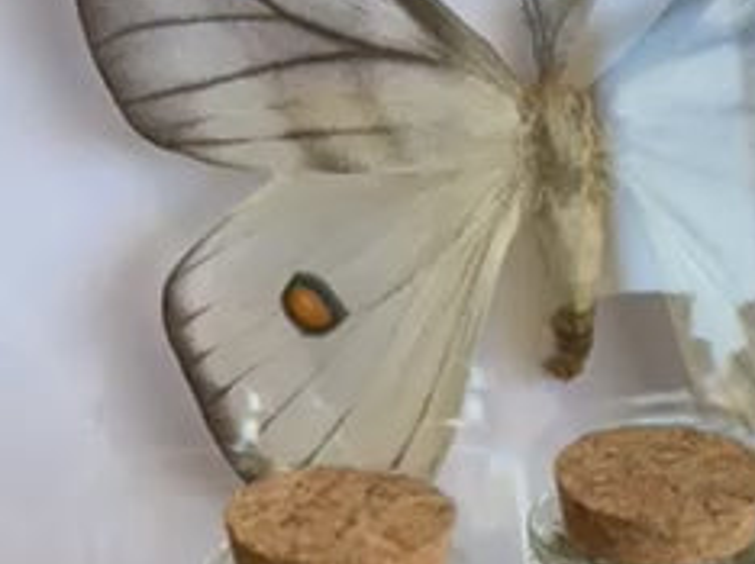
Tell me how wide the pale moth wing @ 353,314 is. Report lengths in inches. approximately 1.4 inches
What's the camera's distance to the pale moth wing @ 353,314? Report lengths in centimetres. approximately 42.9 centimetres
